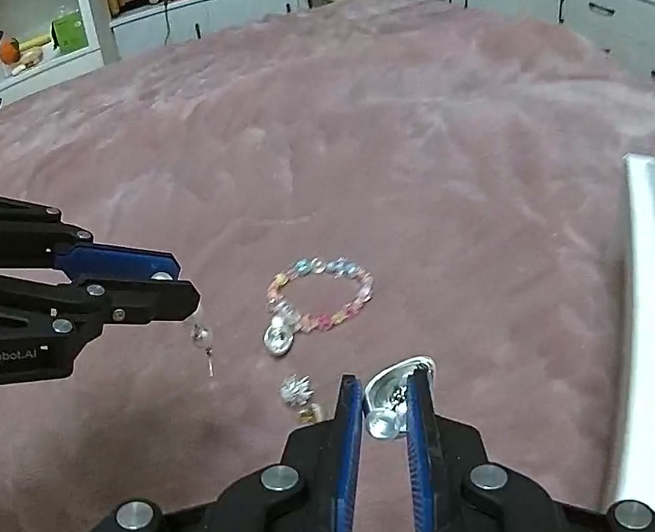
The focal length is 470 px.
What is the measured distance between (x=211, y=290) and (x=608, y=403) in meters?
0.302

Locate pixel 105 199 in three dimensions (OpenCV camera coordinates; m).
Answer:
(-0.254, -0.074, 0.486)

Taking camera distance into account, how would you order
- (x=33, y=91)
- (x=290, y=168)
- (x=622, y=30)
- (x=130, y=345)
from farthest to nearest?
(x=622, y=30) → (x=33, y=91) → (x=290, y=168) → (x=130, y=345)

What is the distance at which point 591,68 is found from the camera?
2.007ft

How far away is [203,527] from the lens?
2.69 inches

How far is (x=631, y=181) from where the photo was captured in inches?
10.32

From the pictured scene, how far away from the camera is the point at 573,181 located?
41.0 cm

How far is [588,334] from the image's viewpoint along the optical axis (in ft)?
0.937

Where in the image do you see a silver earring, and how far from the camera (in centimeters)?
(390, 396), 12.7 centimeters

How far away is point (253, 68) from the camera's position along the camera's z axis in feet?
2.648

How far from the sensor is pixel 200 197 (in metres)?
0.453

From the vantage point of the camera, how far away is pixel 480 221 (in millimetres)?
384

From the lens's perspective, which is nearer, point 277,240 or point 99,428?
point 99,428

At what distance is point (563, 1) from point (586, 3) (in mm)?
136

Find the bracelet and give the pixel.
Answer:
(322, 293)

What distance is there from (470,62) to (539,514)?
0.659 metres

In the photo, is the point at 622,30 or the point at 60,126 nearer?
the point at 60,126

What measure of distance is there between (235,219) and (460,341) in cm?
23.2

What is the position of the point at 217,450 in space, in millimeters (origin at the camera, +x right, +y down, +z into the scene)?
(-71, 114, 273)
